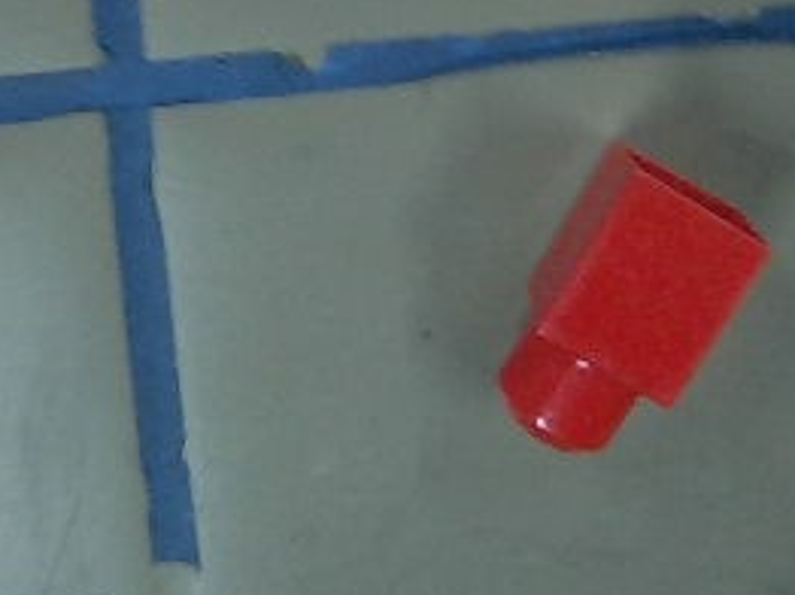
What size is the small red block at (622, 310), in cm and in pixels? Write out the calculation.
Physical span ≈ 5.8 cm
Endpoints: (543, 440), (697, 190)
Span in pixels = √((697 − 543)² + (440 − 190)²) = 294 px
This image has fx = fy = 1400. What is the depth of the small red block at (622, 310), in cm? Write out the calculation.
Depth = focal length × physical span / span in pixels = 1400 × 5.8 / 294 = 27.6 cm
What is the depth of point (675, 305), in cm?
26.6
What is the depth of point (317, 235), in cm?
29.4
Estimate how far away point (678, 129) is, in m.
0.293
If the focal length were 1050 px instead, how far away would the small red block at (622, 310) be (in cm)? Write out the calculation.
Depth = focal length × physical span / span in pixels = 1050 × 5.8 / 294 = 20.7 cm
